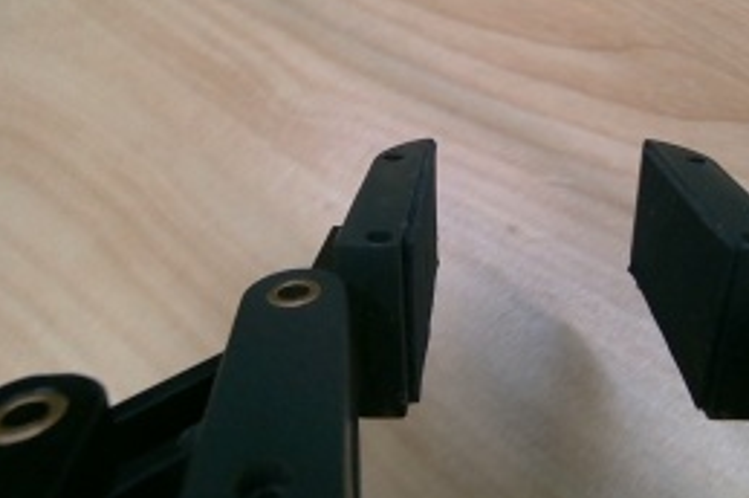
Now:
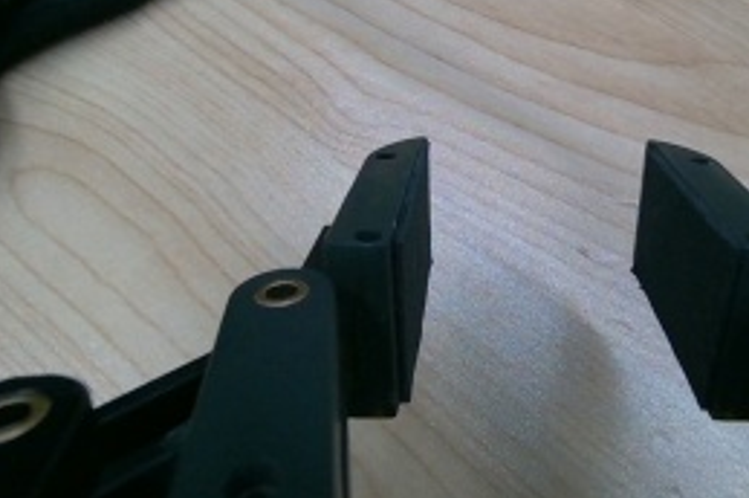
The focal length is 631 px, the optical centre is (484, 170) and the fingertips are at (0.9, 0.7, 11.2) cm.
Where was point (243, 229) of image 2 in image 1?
[183, 218]
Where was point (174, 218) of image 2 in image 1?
[114, 207]
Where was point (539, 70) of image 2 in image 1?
[475, 58]
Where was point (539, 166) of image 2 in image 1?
[474, 150]
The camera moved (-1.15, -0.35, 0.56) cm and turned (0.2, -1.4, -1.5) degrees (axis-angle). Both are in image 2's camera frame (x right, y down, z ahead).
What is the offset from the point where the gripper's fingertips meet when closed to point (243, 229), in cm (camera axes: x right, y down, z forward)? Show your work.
In image 1: (183, 218)
Lens distortion: small
Corrected for the turn = (183, 218) rotated by (-0.2, 1.4, 1.5) degrees = (200, 212)
Shift in x = 200 - 243 = -43 px
Pixels from centre = 200 - 484 = -284 px
Depth = (focal length × move right - pixels from centre × move ahead) / shift = (631 × (-1.15) - (-284) × 0.56) / (-43) = (-725.65 - (-159.04)) / (-43) = -566.61 / (-43) = 13.2 cm
Right of the camera = (x - centre x) × depth / focal length = (243 - 484) × 13.2 / 631 = -5.0 cm
Down from the camera = (y - centre y) × depth / focal length = (229 - 170) × 13.2 / 631 = 1.2 cm
From the fingertips = (right, down, depth) - fingertips = (-5.0, 1.2, 13.2) - (0.9, 0.7, 11.2) = (-5.9, 0.5, 2.0) cm
Between the fingers? no
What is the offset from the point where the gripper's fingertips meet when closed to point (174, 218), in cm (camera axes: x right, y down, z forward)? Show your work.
In image 1: (114, 207)
Lens distortion: small
Corrected for the turn = (114, 207) rotated by (-0.2, 1.4, 1.5) degrees = (134, 199)
Shift in x = 134 - 174 = -40 px
Pixels from centre = 134 - 484 = -350 px
Depth = (focal length × move right - pixels from centre × move ahead) / shift = (631 × (-1.15) - (-350) × 0.56) / (-40) = (-725.65 - (-196)) / (-40) = -529.65 / (-40) = 13.2 cm
Right of the camera = (x - centre x) × depth / focal length = (174 - 484) × 13.2 / 631 = -6.5 cm
Down from the camera = (y - centre y) × depth / focal length = (218 - 170) × 13.2 / 631 = 1.0 cm
From the fingertips = (right, down, depth) - fingertips = (-6.5, 1.0, 13.2) - (0.9, 0.7, 11.2) = (-7.4, 0.3, 2.0) cm
Between the fingers? no
